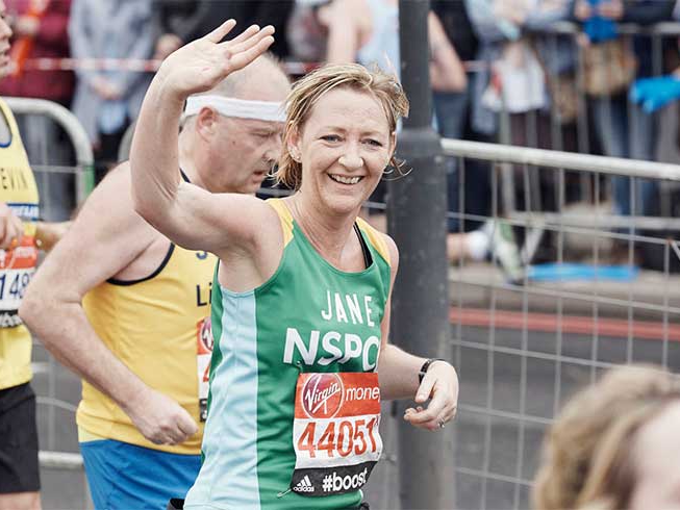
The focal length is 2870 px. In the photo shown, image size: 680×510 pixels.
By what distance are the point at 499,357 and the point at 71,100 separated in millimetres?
11972

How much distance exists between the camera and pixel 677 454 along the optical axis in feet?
13.1

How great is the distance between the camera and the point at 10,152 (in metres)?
9.59

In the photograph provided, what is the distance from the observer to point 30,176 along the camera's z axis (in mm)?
9709

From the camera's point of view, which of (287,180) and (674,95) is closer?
(287,180)

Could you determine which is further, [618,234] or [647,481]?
[618,234]

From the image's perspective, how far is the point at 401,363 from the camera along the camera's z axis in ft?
24.4

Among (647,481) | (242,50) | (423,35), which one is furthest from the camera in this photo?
(423,35)

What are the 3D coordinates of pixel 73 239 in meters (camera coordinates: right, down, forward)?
(-0.74, -0.04, 7.96)

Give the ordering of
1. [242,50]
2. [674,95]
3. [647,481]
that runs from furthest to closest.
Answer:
[674,95]
[242,50]
[647,481]

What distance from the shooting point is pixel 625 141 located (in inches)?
790

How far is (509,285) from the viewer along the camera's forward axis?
446 inches

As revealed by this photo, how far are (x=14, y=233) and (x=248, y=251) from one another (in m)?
2.49

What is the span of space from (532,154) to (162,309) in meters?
2.69

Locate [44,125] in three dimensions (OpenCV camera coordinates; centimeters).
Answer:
(-160, -70, 1557)

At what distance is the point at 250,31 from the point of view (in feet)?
21.1

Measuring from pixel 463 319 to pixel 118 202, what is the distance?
3460 millimetres

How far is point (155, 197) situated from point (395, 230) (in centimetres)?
352

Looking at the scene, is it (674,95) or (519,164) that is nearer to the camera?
(519,164)

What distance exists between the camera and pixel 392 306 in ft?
32.0

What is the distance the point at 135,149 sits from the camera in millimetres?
6172

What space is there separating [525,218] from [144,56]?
33.7 feet

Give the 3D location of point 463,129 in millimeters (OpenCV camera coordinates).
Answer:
(889, -900, 20620)
